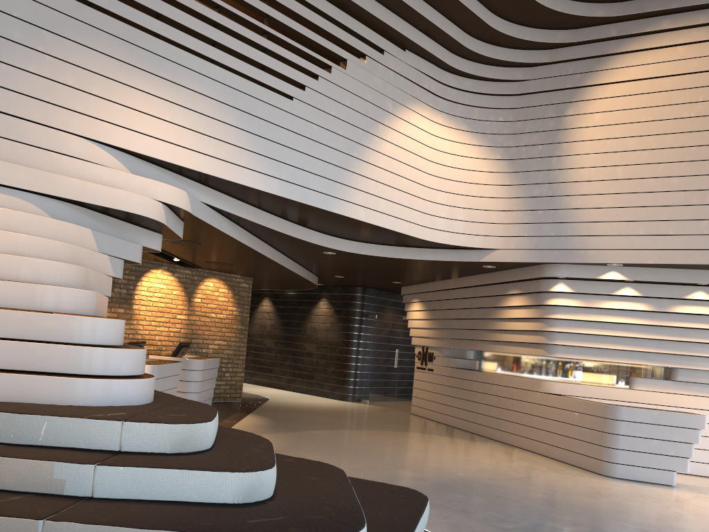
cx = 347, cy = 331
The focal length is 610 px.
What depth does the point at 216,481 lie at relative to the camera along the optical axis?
120 inches

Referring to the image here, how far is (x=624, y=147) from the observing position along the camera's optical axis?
7.79m

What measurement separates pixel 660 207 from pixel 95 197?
6467 mm

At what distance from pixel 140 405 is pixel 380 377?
34.1ft

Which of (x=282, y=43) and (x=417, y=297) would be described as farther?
(x=417, y=297)

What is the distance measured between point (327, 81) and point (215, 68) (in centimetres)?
151

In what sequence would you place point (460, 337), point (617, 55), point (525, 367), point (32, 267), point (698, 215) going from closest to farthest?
point (32, 267)
point (698, 215)
point (617, 55)
point (525, 367)
point (460, 337)

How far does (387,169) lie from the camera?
7681mm

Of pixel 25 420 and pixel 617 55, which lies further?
pixel 617 55

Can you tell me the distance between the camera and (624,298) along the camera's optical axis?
27.0 feet

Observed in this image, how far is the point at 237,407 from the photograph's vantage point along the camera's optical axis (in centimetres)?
1137

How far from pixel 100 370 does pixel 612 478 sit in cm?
640

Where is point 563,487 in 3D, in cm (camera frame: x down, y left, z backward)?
(174, -242, -684)

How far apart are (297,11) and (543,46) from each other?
3.61m

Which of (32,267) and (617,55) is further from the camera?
(617,55)

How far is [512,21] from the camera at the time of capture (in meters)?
7.99

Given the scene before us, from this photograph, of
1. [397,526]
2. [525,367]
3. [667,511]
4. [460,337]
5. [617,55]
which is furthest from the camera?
[460,337]

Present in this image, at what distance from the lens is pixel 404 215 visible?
799 cm

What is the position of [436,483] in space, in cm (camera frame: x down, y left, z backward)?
(160, -94, -645)

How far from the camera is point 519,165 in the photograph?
8.45 meters

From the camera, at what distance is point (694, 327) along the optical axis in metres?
8.13

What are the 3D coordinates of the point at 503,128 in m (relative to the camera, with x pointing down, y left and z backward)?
(-2.85, -2.19, -8.56)

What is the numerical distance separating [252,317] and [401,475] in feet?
35.2
